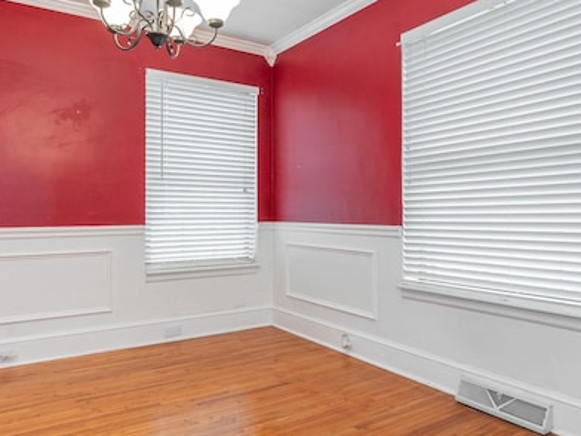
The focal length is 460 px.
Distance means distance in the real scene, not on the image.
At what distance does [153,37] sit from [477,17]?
79.5 inches

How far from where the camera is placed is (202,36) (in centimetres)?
438

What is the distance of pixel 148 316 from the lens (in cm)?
414

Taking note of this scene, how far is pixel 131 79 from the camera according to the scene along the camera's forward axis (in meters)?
4.06

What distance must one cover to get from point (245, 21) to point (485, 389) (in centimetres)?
350

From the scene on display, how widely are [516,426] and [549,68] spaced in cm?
197

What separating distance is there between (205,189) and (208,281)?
35.6 inches

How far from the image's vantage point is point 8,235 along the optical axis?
3510 mm

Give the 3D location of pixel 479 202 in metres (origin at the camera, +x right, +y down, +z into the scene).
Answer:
(1.18, -0.10, 2.97)

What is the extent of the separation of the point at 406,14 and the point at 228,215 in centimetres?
242

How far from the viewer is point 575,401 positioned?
2500 millimetres

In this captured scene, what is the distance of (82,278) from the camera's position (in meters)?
3.82

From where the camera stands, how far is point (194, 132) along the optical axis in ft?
14.6

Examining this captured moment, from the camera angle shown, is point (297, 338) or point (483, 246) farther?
point (297, 338)

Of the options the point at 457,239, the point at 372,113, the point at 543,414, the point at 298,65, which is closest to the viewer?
the point at 543,414

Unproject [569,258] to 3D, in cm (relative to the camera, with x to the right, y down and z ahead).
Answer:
(147, 22, 253)

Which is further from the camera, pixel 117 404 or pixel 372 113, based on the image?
pixel 372 113

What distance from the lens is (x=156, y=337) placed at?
4.15 m

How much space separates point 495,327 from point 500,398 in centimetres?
41

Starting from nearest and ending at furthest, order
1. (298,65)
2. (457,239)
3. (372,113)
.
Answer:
(457,239) < (372,113) < (298,65)

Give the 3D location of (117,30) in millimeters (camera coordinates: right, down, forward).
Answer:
(-865, -933, 2276)

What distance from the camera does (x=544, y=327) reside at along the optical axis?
8.67 feet

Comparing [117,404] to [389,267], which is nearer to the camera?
[117,404]
